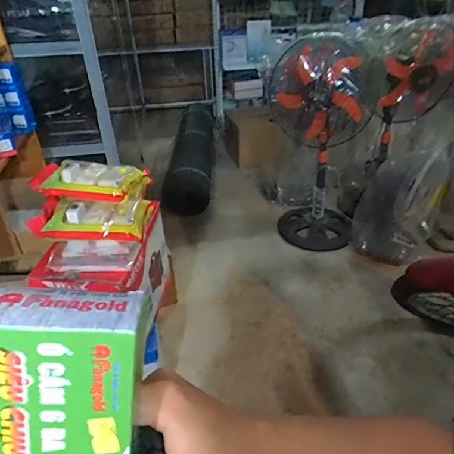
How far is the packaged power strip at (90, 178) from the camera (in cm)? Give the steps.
Edges: (35, 176), (148, 185)
True span ≈ 28.5 cm
Span in the image = sqrt((148 - 35)^2 + (185 - 176)^2) = 113 px
Focal length ≈ 390 px
Depth = focal length * true span / span in the image = 390 * 28.5 / 113 = 98.4 cm
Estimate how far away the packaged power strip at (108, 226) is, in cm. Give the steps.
Edges: (28, 221), (147, 224)
True span ≈ 27.9 cm
Span in the image = sqrt((147 - 28)^2 + (224 - 221)^2) = 119 px
Depth = focal length * true span / span in the image = 390 * 27.9 / 119 = 91.4 cm
